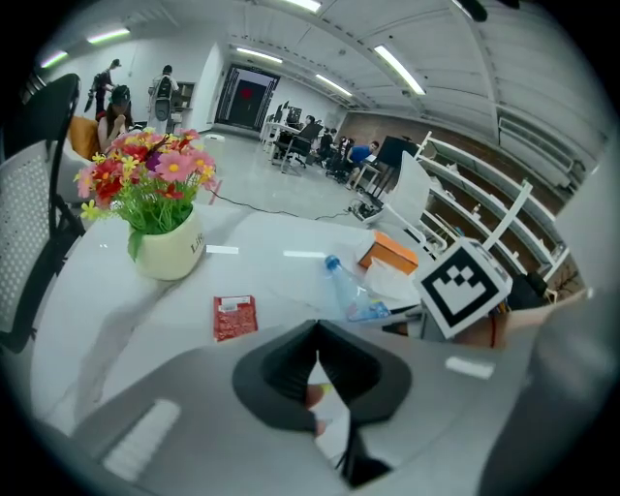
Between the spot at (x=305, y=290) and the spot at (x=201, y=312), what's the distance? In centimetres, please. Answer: Approx. 16.9 cm.
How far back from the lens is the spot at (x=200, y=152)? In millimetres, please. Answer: Approx. 114 mm.
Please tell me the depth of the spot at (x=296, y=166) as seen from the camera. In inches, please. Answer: Approx. 121.4 in.
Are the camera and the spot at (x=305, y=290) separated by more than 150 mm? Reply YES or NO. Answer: YES.
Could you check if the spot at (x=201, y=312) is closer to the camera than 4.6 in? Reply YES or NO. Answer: NO.
